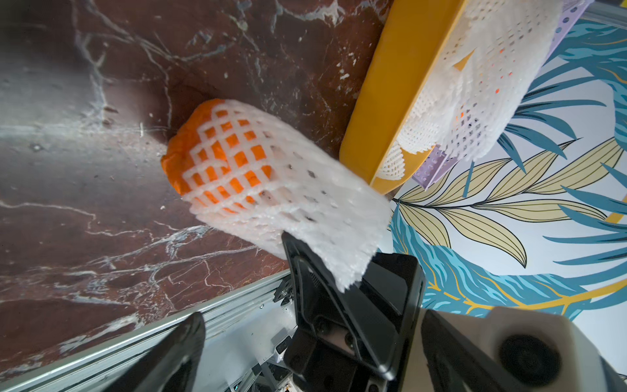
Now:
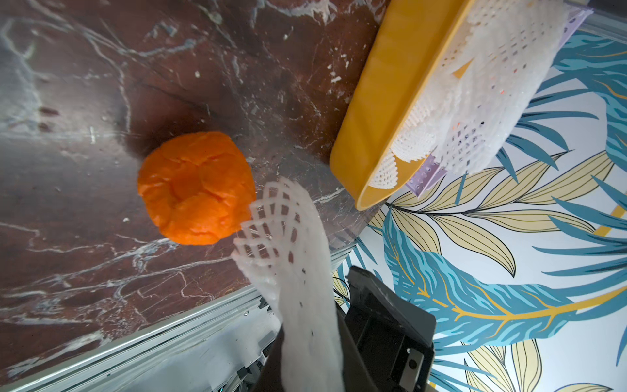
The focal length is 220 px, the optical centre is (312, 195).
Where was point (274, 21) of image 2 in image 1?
[291, 26]
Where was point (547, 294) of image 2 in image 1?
[560, 284]
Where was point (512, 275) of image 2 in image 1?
[524, 266]
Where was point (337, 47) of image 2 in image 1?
[345, 46]
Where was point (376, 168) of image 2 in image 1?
[384, 158]
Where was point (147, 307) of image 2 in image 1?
[176, 294]
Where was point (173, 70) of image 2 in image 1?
[207, 72]
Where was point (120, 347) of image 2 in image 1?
[152, 331]
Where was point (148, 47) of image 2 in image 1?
[188, 53]
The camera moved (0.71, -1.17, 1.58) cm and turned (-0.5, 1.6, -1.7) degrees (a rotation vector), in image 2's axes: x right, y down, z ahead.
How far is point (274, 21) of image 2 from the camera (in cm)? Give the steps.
In image 1: (291, 26)
Lens distortion: small, but non-square pixels can throw off triangulation
Depth ≈ 13.1 cm
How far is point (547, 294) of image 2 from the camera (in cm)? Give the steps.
In image 1: (560, 284)
Lens distortion: small
With the camera's turn undone = (560, 284) rotated by (0.5, -1.6, 1.7) degrees = (543, 286)
Parallax in y = 286 - 294 = -8 px, too small to triangulate
Depth ≈ 50.3 cm
